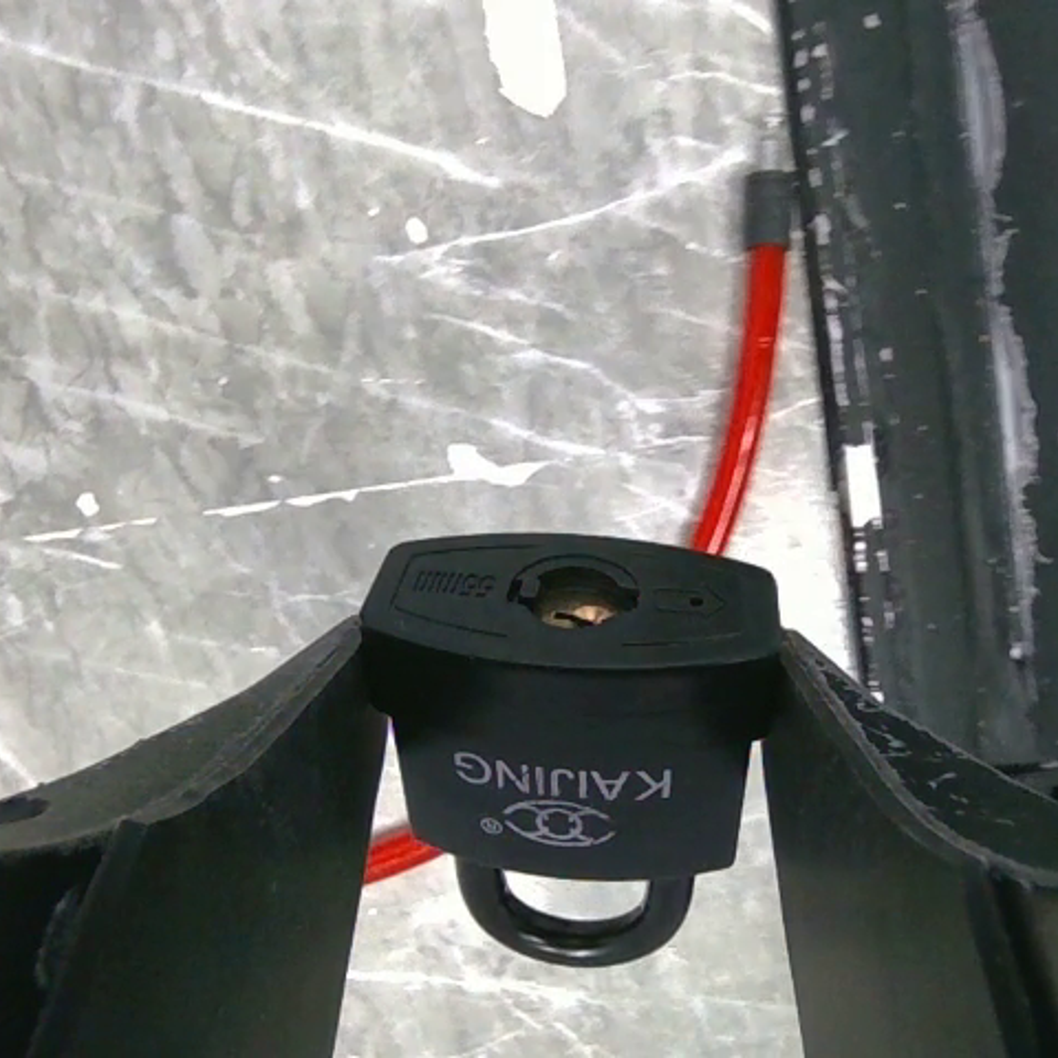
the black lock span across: 4.9 cm.
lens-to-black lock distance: 12.1 cm.
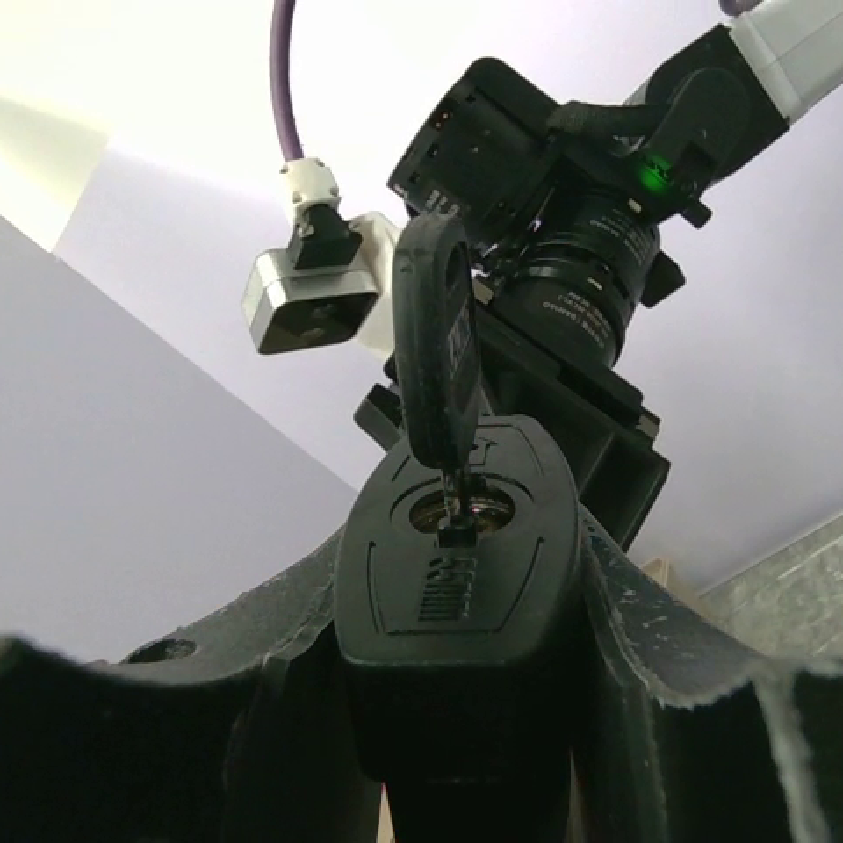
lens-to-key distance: 8.7 cm.
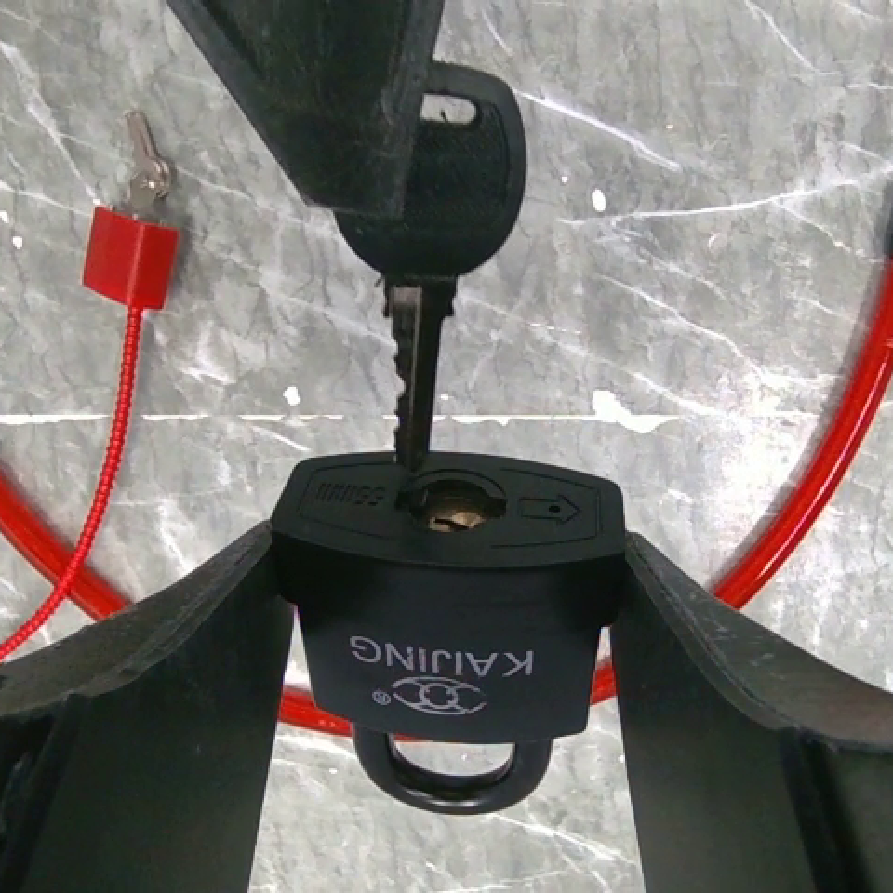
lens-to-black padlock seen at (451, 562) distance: 12.0 cm.
